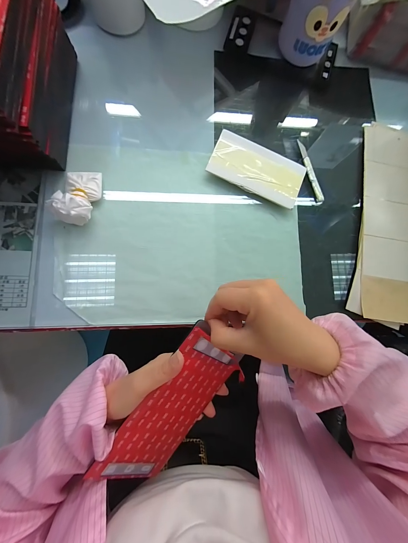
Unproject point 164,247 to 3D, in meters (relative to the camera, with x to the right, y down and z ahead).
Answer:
(-0.059, -0.036, 0.328)

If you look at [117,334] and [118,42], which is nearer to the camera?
[118,42]

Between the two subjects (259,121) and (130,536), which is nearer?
(130,536)

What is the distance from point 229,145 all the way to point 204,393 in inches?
14.27

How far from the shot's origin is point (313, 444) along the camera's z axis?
0.314 meters

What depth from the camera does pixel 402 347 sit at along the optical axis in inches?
22.09

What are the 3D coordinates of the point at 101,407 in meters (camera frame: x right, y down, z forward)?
(-0.101, 0.133, 0.214)

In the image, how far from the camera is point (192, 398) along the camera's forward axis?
26.7 cm

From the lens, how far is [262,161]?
13.59 inches

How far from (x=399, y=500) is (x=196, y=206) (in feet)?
1.322

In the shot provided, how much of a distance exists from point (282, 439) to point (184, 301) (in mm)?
204

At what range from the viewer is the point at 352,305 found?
34.0 cm

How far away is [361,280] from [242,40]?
1.516 feet

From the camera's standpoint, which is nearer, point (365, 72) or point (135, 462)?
point (135, 462)

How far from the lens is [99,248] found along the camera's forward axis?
0.320 meters

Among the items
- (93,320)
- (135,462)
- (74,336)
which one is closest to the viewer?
(135,462)

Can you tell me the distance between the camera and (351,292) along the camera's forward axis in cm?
34.2

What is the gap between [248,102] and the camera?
1.630 feet

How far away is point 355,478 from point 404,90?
0.676 metres

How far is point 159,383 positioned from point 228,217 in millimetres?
250

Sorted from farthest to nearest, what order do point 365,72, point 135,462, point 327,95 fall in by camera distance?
point 327,95, point 365,72, point 135,462

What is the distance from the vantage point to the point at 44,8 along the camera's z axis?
26.2 cm

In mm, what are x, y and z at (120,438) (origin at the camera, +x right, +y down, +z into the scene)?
(-87, 175, 229)
